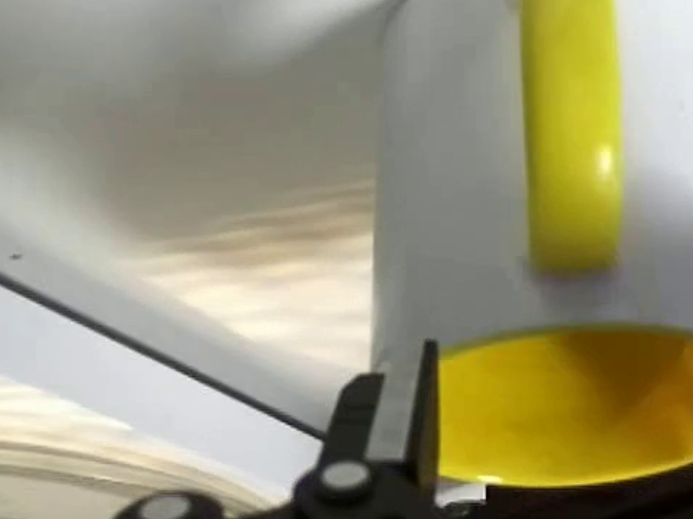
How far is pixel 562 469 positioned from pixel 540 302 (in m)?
0.074

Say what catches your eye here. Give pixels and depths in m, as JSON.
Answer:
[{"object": "white mug", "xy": [463, 169], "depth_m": 0.187}]

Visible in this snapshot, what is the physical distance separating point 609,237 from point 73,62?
0.151 meters

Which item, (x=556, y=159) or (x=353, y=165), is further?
(x=353, y=165)

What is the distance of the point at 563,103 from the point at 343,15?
96mm

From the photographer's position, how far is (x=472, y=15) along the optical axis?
206mm

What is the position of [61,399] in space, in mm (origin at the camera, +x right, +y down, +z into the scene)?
(-87, 44, 329)

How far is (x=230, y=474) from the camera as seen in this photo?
0.380m

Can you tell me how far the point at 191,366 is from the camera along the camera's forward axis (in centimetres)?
39.0

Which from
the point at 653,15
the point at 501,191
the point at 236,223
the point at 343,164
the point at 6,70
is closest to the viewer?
the point at 501,191

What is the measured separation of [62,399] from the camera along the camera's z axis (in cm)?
32.9

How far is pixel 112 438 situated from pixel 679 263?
0.238 meters

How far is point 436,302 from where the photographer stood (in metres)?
0.179

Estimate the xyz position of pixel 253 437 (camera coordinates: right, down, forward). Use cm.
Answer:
(-3.4, 6.9, 39.3)

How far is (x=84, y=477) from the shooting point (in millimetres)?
372

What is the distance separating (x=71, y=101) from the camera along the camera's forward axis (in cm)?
26.8

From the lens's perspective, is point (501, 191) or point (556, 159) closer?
point (556, 159)

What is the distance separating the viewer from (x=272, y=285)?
34.6 cm
